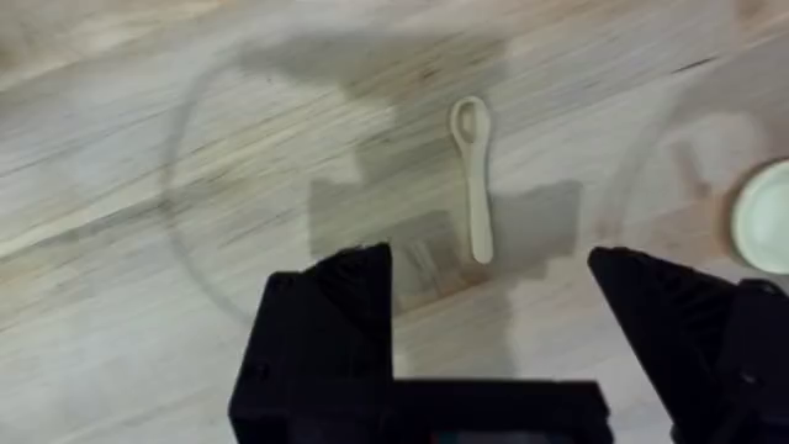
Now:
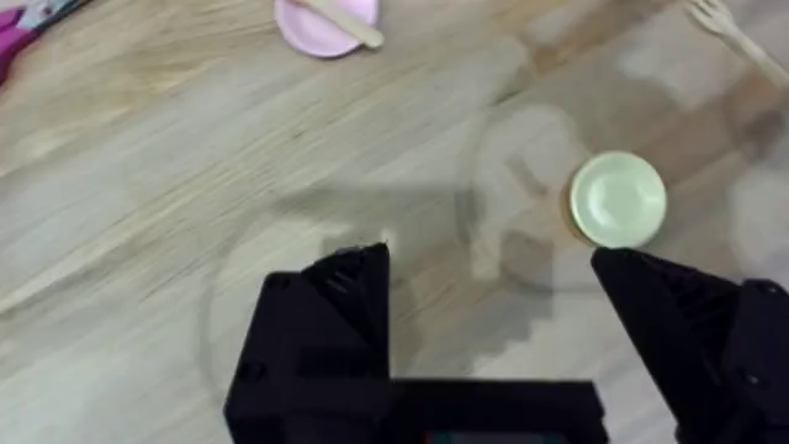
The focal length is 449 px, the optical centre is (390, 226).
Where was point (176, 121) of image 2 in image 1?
[279, 30]
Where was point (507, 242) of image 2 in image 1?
[647, 242]
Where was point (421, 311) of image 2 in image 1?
[531, 304]
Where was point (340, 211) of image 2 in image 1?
[465, 179]
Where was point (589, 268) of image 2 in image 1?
hidden
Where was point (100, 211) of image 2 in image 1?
[176, 135]
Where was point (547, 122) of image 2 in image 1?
[738, 107]
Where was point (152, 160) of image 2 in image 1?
[244, 79]
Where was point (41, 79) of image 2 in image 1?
out of view
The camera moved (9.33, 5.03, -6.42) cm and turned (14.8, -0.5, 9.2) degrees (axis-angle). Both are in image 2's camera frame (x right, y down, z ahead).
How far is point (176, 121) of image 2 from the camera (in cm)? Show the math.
Match in image 1: (279, 30)
Lens distortion: small
With the camera's turn undone = (279, 30) rotated by (-14.8, 0.5, -9.2) degrees = (272, 174)
Parallax in x = 272 - 176 = 96 px
Pixels from centre = 272 - 390 = -118 px
Depth = (focal length · move right - pixels from centre · move ahead) / parallax = (449 · 9.33 - (-118) · (-6.42)) / 96 = (4189.17 - 757.56) / 96 = 3431.61 / 96 = 35.7 cm
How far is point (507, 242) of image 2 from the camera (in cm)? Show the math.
Match in image 1: (647, 242)
Lens distortion: small
With the camera's turn undone = (647, 242) rotated by (-14.8, 0.5, -9.2) degrees = (669, 317)
Parallax in x = 669 - 507 = 162 px
Pixels from centre = 669 - 390 = 279 px
Depth = (focal length · move right - pixels from centre · move ahead) / parallax = (449 · 9.33 - 279 · (-6.42)) / 162 = (4189.17 - (-1791.18)) / 162 = 5980.35 / 162 = 36.9 cm
